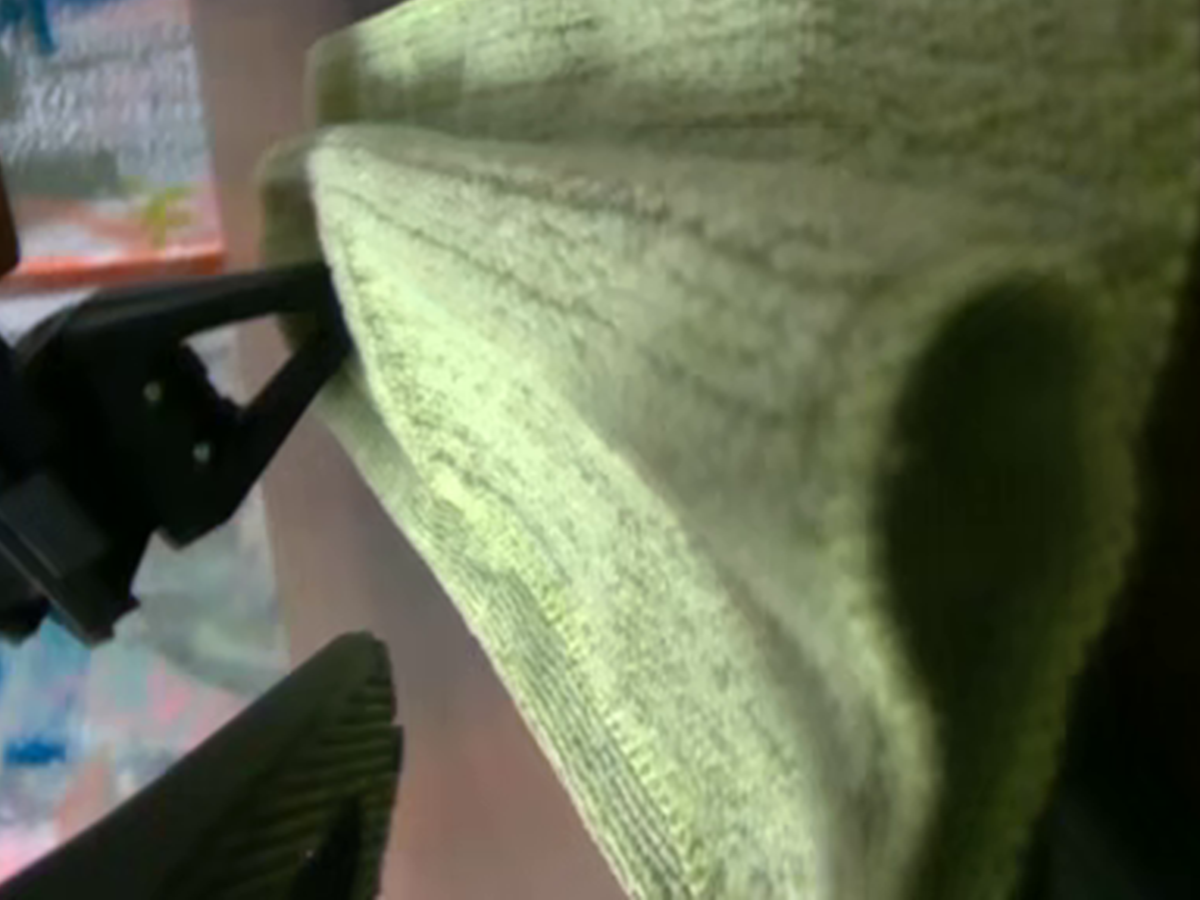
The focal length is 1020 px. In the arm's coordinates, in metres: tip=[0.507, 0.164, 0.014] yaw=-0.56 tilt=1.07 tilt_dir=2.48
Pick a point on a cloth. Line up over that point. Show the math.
Cloth: pixel (704, 426)
Going straight down, the gripper lands at: (875, 625)
Offset right in the picture ~ 0.002 m
Offset up in the picture ~ 0.029 m
Picture right, in the arm's axes = (cos(yaw), sin(yaw)) = (cos(-0.56), sin(-0.56)) = (0.847, -0.531)
Picture up, in the arm's axes = (-sin(yaw), cos(yaw)) = (0.531, 0.847)
Move = offset right * picture right + offset up * picture up = 0.002 * (0.847, -0.531) + 0.029 * (0.531, 0.847) = (0.017, 0.024) m
Goal = tip + move = (0.507, 0.164) + (0.017, 0.024) = (0.524, 0.188) m
Distance to move = sqrt(0.017**2 + 0.024**2) = 0.029 m
Already lined up (within 0.02 m)? 0.029 >= 0.02, so no
